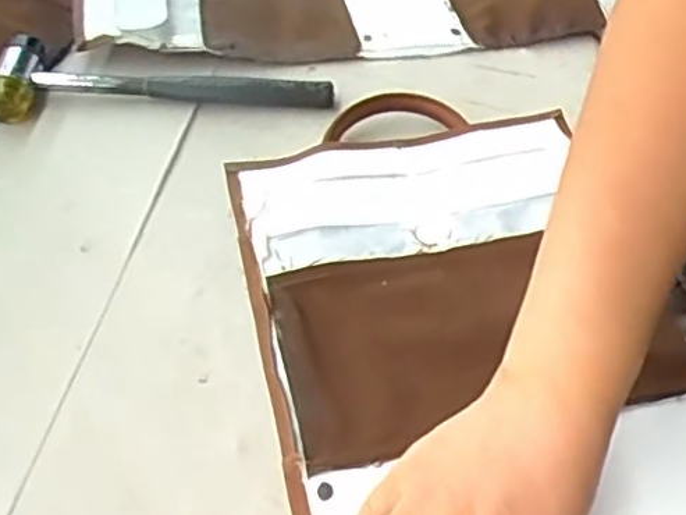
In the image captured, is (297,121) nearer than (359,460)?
No

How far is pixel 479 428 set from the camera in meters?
0.323

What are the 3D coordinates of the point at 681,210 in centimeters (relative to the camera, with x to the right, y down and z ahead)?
(13.4, -1.8, 30.9)

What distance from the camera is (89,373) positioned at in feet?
1.300

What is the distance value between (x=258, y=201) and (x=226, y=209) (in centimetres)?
2.5

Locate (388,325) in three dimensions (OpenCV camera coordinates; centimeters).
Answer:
(2.5, 3.6, 42.1)

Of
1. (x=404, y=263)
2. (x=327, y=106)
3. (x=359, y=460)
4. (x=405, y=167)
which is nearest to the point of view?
(x=359, y=460)

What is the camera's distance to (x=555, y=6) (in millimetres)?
643

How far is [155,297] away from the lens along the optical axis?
1.422ft

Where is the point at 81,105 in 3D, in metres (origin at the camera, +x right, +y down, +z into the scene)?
(-0.185, -0.108, 0.551)

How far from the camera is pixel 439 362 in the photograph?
1.324ft

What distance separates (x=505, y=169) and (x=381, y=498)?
10.19 inches

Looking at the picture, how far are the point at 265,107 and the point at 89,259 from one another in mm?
175

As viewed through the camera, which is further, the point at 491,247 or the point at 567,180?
the point at 491,247

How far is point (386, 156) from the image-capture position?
0.510 metres

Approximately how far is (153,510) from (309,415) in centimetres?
8.3

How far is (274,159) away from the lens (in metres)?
0.510

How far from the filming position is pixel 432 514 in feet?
0.994

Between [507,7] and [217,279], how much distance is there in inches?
14.25

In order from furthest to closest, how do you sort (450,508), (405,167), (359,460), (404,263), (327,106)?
(327,106) > (405,167) > (404,263) > (359,460) > (450,508)

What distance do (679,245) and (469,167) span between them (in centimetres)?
21.1

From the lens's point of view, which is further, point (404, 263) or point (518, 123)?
point (518, 123)

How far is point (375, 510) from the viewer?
0.321 metres
